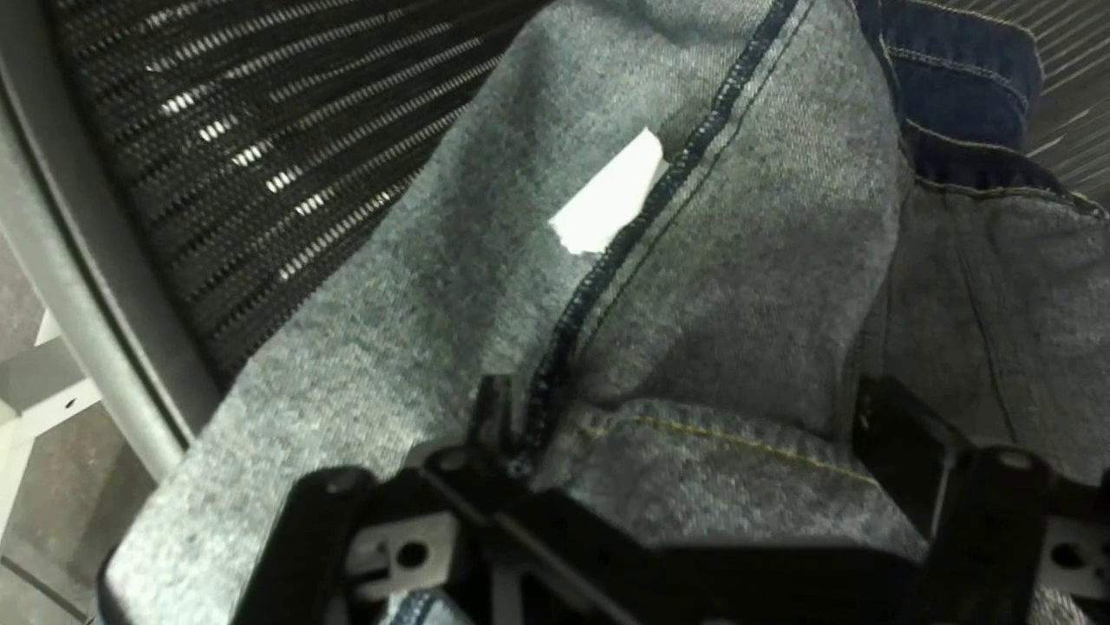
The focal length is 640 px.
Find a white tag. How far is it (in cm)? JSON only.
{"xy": [603, 207], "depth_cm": 18.7}
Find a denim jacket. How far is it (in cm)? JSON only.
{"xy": [853, 244], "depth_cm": 18.5}
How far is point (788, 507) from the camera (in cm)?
12.9
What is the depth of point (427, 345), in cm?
16.9
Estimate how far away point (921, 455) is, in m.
0.130
